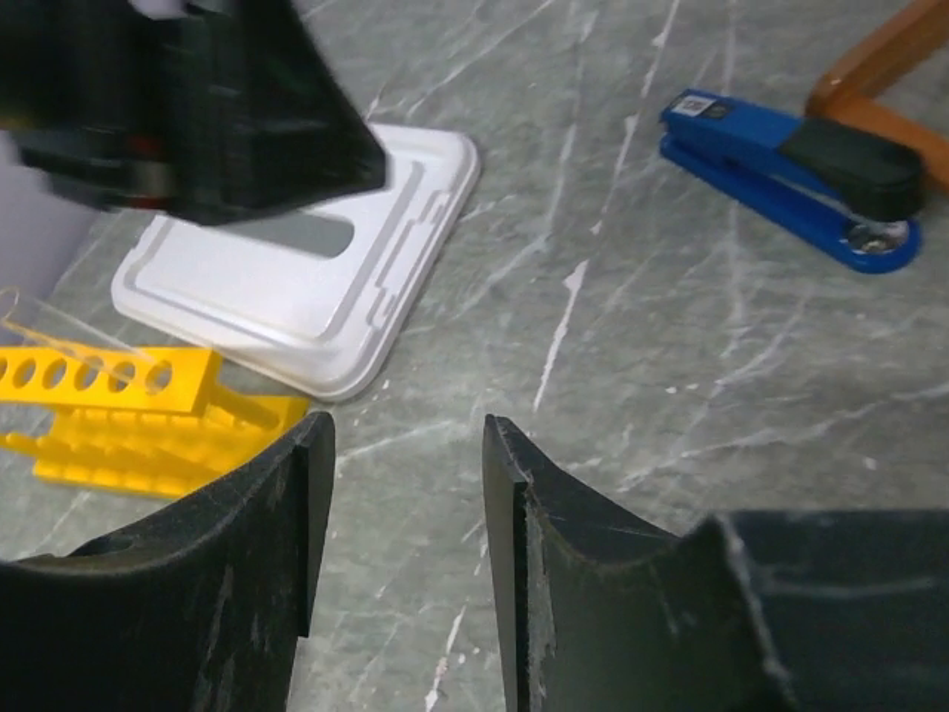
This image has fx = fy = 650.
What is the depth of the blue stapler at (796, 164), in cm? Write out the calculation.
True span ~ 5.6 cm
Endpoints: (775, 221), (814, 119)
Apparent span = sqrt((814 - 775)**2 + (221 - 119)**2) = 109 px
Distance from the camera = focal length * true span / apparent span = 650 * 5.6 / 109 = 33.4 cm
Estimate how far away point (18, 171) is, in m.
0.595
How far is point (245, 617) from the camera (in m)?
0.081
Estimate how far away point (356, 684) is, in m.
0.343
